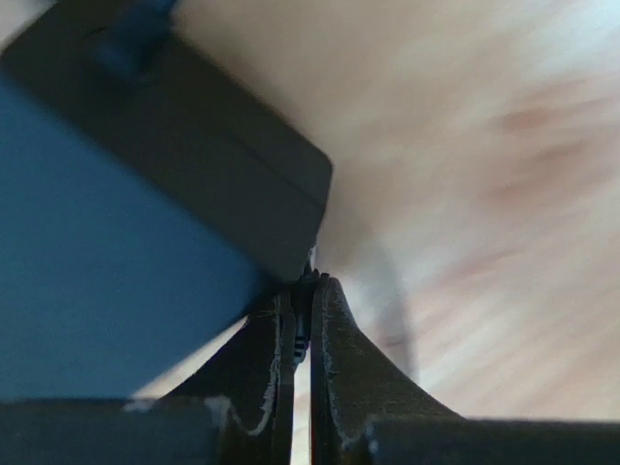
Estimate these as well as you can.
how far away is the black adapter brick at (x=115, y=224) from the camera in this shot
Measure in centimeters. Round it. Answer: 12 centimeters
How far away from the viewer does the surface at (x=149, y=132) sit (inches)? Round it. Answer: 4 inches
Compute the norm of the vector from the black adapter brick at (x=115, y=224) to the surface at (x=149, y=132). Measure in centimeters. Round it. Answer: 2 centimeters
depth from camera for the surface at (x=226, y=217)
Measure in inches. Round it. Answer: 5 inches
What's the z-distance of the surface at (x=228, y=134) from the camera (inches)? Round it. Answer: 5 inches
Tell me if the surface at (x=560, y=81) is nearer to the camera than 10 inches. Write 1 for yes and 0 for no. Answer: 1
